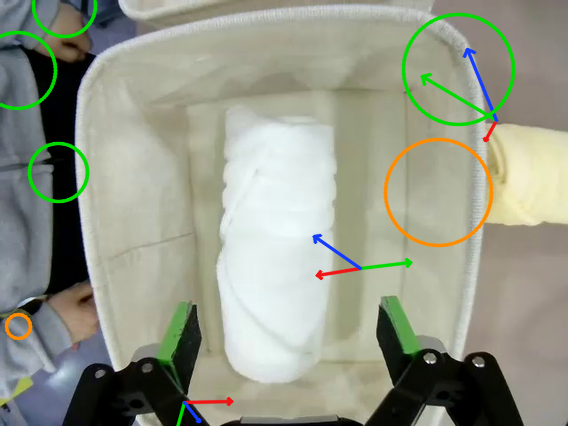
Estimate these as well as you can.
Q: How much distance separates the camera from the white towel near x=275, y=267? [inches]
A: roughly 8.7 inches
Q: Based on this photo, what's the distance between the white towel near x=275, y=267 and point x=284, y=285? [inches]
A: roughly 0.6 inches
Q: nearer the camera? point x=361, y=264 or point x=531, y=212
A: point x=531, y=212
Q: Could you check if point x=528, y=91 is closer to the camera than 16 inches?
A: yep
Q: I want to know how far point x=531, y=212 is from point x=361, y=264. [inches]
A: roughly 6.1 inches
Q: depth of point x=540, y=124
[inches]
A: roughly 9.2 inches
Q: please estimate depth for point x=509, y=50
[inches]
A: roughly 8.9 inches
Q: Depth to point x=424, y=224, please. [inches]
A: roughly 8.9 inches
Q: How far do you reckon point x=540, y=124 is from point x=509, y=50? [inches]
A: roughly 3.1 inches
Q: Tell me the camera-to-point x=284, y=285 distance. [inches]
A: roughly 8.8 inches
